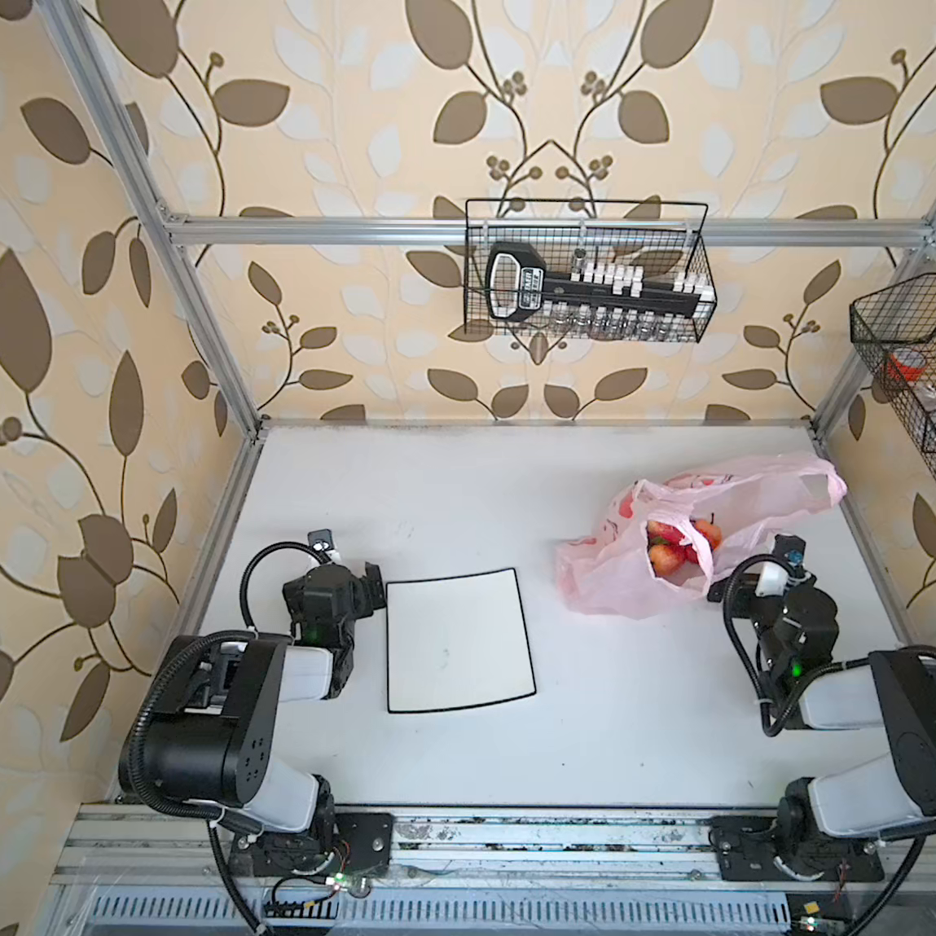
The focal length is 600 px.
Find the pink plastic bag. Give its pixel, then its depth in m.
(675, 530), 0.633 m
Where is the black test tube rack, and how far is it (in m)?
(519, 287), 0.865 m
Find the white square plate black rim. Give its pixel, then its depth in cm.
(446, 648), 91.2 cm
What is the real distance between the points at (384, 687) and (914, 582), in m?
0.879
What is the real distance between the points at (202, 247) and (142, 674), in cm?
68.5
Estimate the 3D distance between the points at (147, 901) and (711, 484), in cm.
88.6
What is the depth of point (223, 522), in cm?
113.0
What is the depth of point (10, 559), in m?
0.665
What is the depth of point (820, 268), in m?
1.002
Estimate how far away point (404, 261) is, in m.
0.993
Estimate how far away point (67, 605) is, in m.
0.753
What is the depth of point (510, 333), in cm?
112.1
